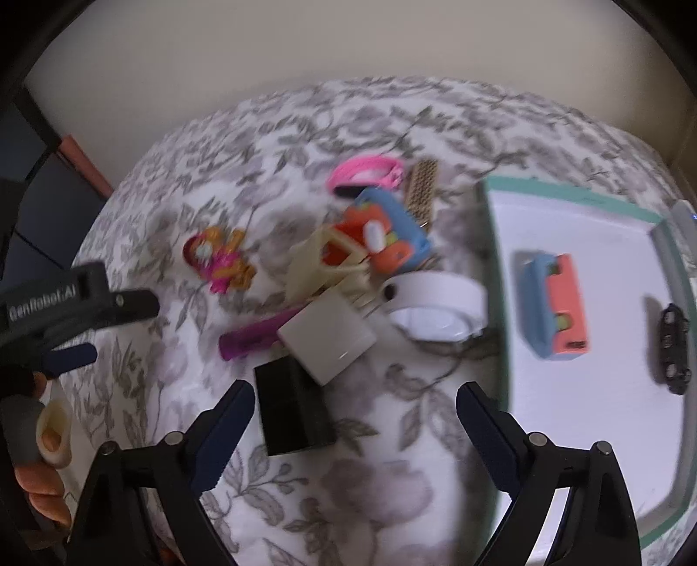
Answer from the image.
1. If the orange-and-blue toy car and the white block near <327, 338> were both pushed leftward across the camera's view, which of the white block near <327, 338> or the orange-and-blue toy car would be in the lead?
the white block
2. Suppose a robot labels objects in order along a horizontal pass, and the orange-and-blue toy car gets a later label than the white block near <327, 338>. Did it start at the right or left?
left
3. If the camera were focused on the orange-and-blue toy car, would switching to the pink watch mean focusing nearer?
no
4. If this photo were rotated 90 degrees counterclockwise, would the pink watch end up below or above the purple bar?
above
